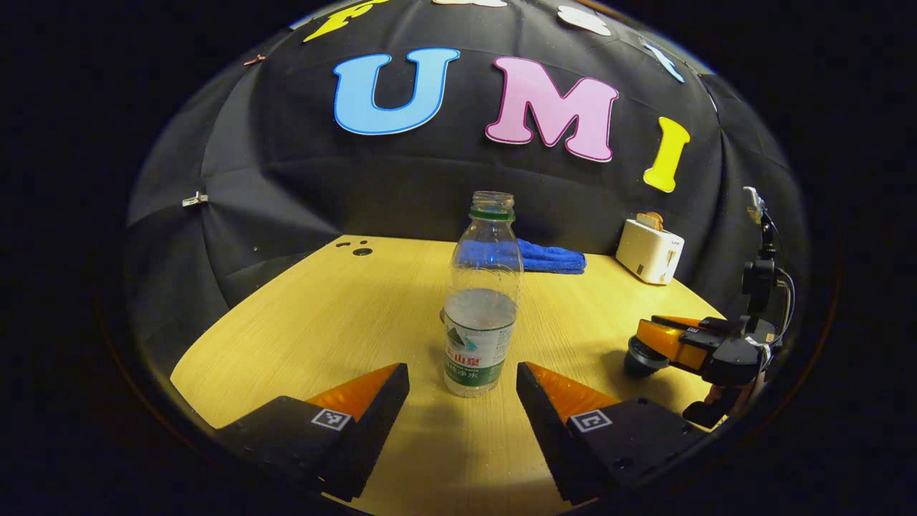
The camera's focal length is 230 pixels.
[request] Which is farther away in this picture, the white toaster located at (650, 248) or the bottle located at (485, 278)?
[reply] That would be the white toaster.
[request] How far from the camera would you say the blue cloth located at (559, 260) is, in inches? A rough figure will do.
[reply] Maybe 22 in.
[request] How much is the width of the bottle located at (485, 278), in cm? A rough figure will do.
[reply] It's about 6 cm across.
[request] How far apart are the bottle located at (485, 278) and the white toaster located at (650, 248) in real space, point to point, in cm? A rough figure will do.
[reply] Somewhere around 63 cm.
